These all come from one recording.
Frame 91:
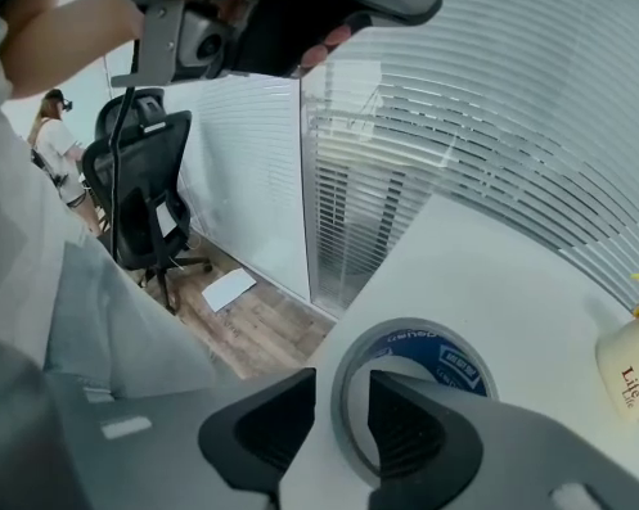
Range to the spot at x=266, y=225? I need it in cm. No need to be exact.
88 cm

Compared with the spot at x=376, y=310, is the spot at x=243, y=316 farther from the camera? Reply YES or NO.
YES

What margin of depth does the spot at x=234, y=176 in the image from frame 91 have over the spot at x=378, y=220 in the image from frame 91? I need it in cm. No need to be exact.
32 cm

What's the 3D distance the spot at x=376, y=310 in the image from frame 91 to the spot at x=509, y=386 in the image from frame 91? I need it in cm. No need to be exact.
16 cm

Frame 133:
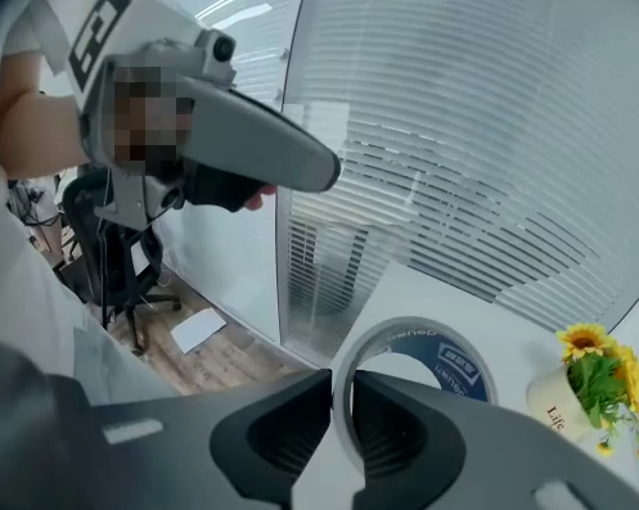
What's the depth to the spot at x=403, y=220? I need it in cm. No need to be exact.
43 cm

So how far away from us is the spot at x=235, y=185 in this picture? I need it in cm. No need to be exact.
14 cm

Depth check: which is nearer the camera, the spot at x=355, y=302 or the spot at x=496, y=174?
the spot at x=496, y=174

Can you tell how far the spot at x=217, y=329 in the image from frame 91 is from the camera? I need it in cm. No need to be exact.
99 cm

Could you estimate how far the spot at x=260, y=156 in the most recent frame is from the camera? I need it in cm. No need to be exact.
9 cm

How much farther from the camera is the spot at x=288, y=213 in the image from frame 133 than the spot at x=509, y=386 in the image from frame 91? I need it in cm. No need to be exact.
52 cm

